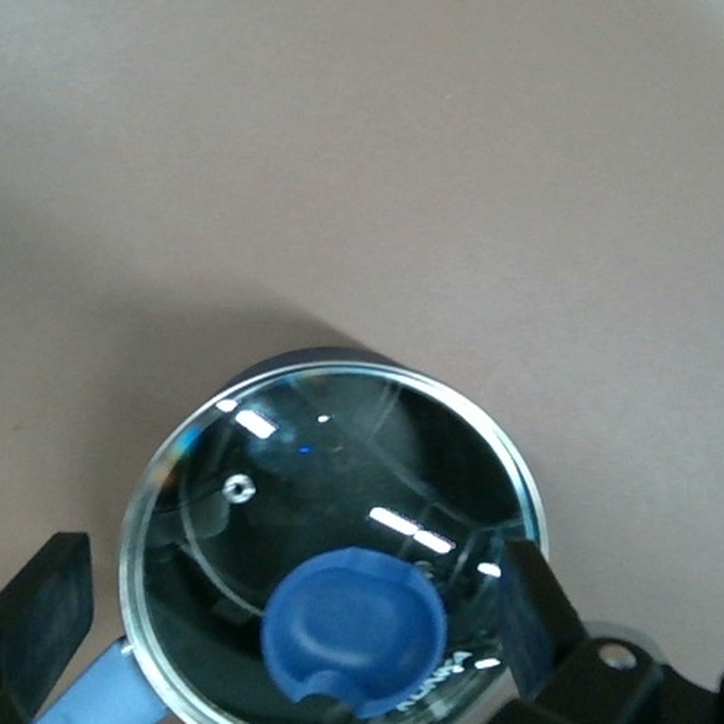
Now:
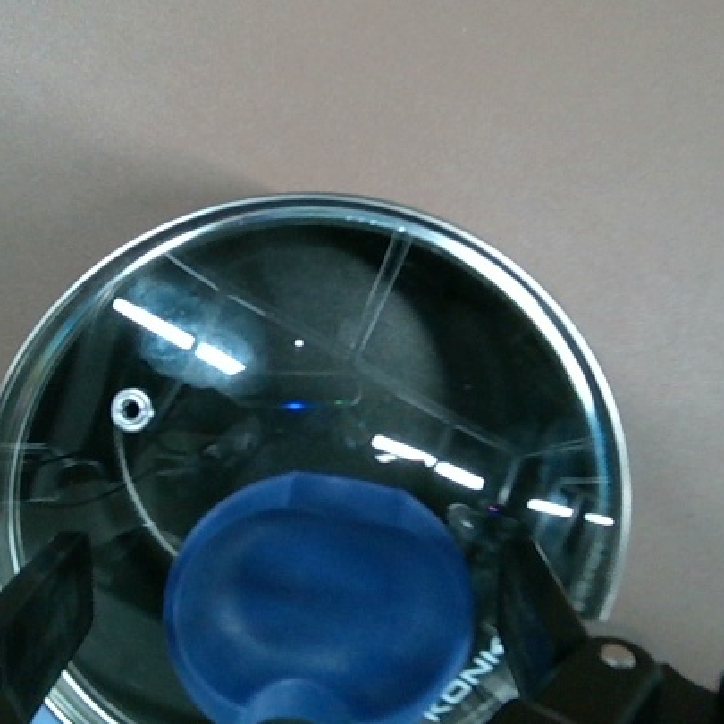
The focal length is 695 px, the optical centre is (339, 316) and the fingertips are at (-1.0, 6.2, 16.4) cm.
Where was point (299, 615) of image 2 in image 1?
[341, 631]
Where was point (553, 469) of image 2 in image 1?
[499, 540]
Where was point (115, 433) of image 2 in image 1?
[224, 502]
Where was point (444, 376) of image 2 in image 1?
[426, 462]
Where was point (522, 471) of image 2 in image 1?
[478, 541]
